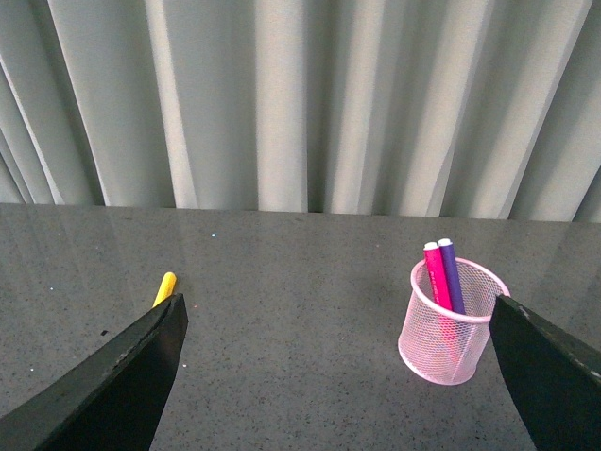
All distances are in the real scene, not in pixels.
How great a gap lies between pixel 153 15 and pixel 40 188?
0.357 metres

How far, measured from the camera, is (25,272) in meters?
0.495

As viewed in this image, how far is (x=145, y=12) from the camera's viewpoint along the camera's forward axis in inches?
20.75

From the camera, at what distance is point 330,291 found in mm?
485

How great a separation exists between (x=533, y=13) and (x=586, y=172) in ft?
0.912

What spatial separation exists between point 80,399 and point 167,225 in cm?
57.5

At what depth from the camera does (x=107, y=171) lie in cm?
60.8

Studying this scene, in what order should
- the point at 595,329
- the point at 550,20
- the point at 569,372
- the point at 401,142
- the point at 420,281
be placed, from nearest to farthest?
1. the point at 569,372
2. the point at 420,281
3. the point at 595,329
4. the point at 550,20
5. the point at 401,142

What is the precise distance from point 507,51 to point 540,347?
607 mm

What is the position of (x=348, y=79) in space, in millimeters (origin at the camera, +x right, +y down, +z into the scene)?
(70, -213, 552)

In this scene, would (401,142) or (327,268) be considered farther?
(401,142)

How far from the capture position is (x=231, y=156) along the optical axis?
636 millimetres

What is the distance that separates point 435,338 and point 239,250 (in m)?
0.309

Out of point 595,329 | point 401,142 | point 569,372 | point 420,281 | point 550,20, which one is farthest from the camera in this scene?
point 401,142

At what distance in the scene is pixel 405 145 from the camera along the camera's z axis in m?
0.633

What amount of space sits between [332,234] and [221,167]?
0.216 m

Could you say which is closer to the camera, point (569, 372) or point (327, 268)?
point (569, 372)

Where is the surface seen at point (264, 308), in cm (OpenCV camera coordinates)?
(-4.4, 10.0, 45.3)

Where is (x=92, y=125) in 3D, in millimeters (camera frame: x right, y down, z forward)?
(-309, -149, 558)

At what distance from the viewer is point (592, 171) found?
2.036ft

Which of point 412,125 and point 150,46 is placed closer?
point 150,46

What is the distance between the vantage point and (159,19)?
484mm

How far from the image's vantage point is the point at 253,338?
16.27 inches
